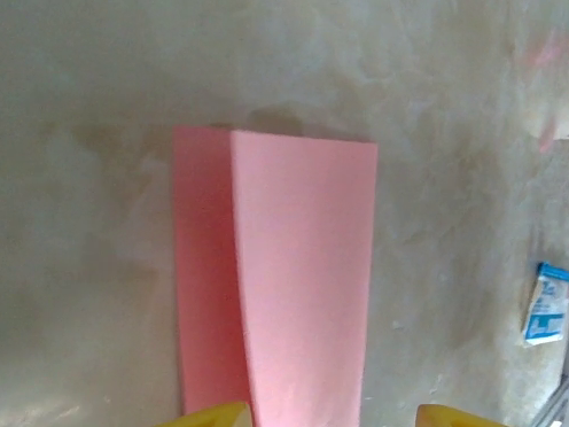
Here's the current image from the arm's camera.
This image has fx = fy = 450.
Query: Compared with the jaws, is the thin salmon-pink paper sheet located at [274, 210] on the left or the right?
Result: left
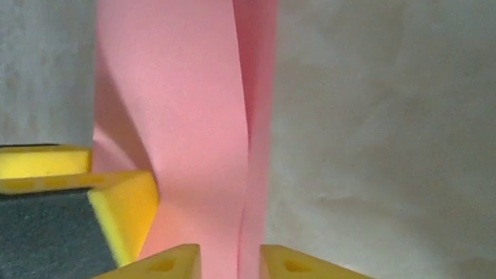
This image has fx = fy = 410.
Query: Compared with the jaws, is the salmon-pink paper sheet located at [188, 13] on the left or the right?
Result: left
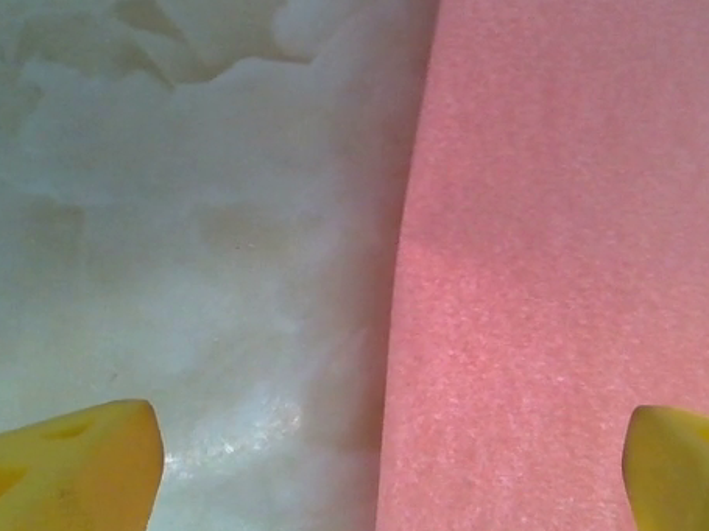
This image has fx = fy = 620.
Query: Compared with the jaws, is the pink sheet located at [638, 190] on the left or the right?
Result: right
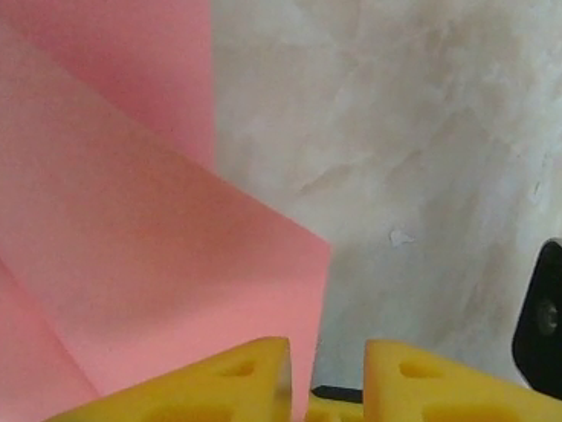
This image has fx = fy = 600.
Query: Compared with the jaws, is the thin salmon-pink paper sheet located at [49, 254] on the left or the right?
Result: left
